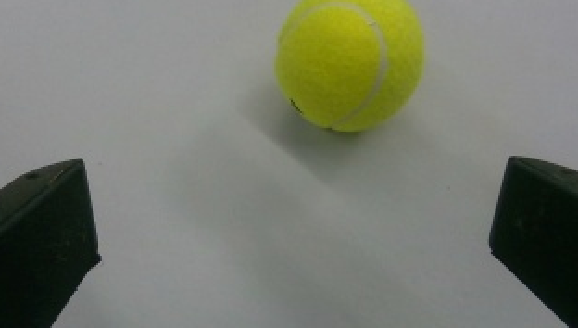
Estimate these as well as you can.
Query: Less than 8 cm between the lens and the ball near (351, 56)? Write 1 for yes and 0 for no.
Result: 0
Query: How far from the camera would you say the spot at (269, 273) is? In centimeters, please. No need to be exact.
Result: 17 cm.
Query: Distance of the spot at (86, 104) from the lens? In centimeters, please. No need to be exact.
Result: 21 cm.
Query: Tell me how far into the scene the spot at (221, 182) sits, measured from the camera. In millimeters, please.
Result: 193 mm.
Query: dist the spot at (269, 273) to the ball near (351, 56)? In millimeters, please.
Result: 96 mm.
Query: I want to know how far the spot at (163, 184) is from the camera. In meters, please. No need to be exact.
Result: 0.19 m.
